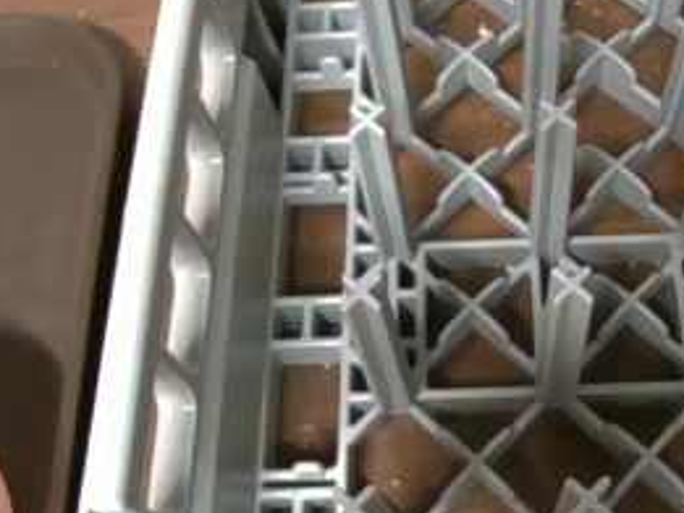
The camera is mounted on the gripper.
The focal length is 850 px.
Q1. Please report the distance between the lens and point (488, 501). [mm]
A1. Measured from the camera, point (488, 501) is 270 mm away.

Q2. Point (242, 386) — depth (mm)?
A2. Seen from the camera, point (242, 386) lies at a depth of 269 mm.

Q3. Need depth of point (79, 51) from the camera. [mm]
A3. Point (79, 51) sits 385 mm from the camera.

Q4. For my depth test, please say which of point (491, 294) and point (368, 344) is the farther object.
A4. Given point (491, 294) and point (368, 344), the farther one from the lens is point (491, 294).

Q5. For this image, determine the depth of point (446, 116). [mm]
A5. From where the picture was taken, point (446, 116) is about 339 mm away.

Q6. How far is point (598, 202) to point (446, 116) (mm)?
A6. The direct distance between point (598, 202) and point (446, 116) works out to 72 mm.

Q7. From the camera, how far is point (598, 202) (mm)?
A7. The image puts point (598, 202) at a depth of 303 mm.

